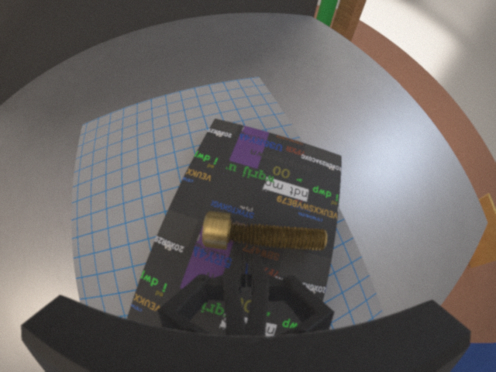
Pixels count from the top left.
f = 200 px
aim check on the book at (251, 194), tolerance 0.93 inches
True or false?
false
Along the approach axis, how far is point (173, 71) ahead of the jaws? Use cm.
15 centimetres
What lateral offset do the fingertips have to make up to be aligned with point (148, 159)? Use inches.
left 4 inches
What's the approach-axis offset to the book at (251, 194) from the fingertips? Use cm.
3 centimetres
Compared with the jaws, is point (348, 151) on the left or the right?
right
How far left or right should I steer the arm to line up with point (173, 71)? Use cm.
left 11 centimetres
